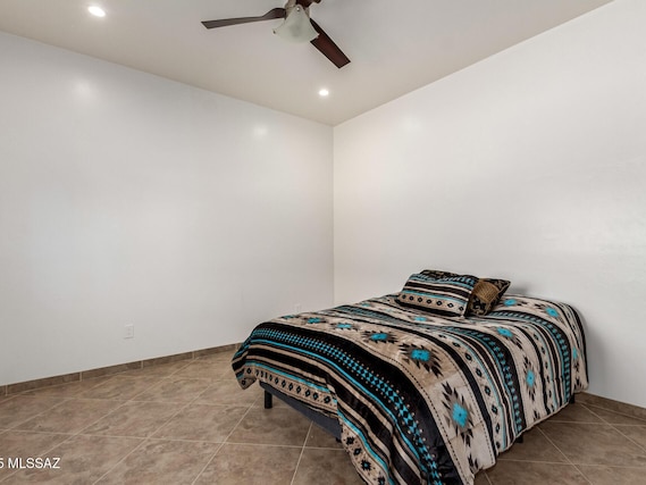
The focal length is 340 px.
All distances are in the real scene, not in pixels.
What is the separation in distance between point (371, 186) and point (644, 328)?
268 centimetres

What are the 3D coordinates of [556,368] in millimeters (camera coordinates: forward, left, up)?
(2000, -1380, -743)

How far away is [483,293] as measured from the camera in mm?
2471

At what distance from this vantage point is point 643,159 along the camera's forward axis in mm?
2154

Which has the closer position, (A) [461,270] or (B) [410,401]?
(B) [410,401]

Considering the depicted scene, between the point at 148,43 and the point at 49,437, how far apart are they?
9.24 ft

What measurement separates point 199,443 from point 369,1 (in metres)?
2.91

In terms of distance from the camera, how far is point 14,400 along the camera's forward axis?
2494 millimetres

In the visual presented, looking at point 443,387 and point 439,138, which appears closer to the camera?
point 443,387

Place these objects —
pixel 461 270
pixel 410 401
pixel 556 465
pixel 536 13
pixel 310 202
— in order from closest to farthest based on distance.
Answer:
pixel 410 401 → pixel 556 465 → pixel 536 13 → pixel 461 270 → pixel 310 202

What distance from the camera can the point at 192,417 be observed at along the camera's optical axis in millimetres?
2242

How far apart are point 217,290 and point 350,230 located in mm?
1771

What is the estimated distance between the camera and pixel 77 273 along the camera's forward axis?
2860 mm

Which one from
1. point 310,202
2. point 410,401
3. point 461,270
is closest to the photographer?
point 410,401

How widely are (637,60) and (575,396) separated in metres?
2.31

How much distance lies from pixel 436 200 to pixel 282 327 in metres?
2.07

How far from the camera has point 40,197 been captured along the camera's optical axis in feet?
8.92

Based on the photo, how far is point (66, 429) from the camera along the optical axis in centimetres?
209

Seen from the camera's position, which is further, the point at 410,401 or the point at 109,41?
the point at 109,41

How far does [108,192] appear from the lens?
300 centimetres

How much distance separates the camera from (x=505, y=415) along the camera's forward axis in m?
1.58

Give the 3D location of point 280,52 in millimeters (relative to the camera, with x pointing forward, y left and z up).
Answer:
(2825, 347, 1569)

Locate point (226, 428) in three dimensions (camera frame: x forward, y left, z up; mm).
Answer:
(2093, 590, -1140)
